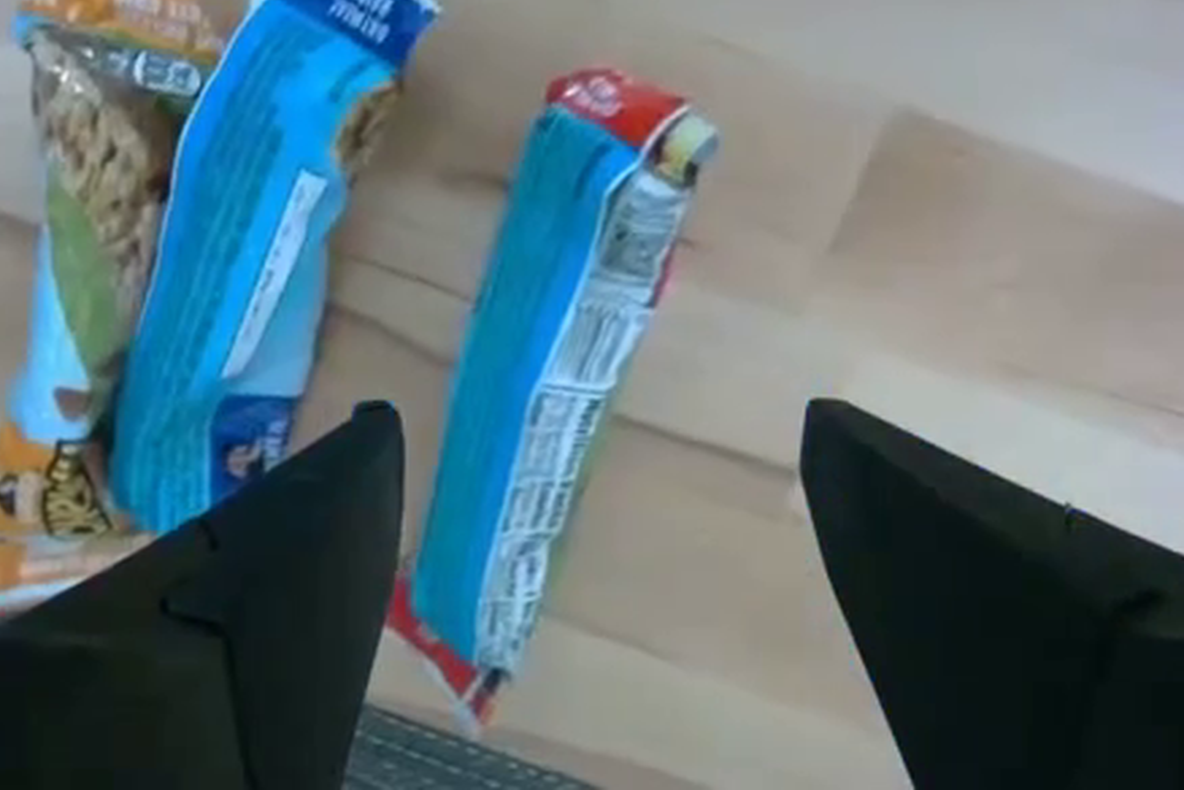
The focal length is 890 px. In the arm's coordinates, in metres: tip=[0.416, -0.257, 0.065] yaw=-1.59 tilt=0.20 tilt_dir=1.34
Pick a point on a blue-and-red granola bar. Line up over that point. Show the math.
Blue-and-red granola bar: pixel (552, 369)
Spot straight below the gripper: (655, 320)
Error right in the picture ≈ -0.017 m
Error up in the picture ≈ -0.008 m
Picture right, in the arm's axes = (cos(yaw), sin(yaw)) = (cos(-1.59), sin(-1.59)) = (-0.019, -1.000)
Picture up, in the arm's axes = (-sin(yaw), cos(yaw)) = (1.000, -0.019)
Move = error right · picture right + error up · picture up = -0.017 · (-0.019, -1.000) + (-0.008) · (1.000, -0.019) = (-0.008, 0.017) m
Target = tip + move = (0.416, -0.257) + (-0.008, 0.017) = (0.408, -0.240) m
Length of the move = √((-0.008)² + 0.017²) = 0.019 m
Lined up before moving (within 0.02 m)? 0.019 < 0.02, so yes
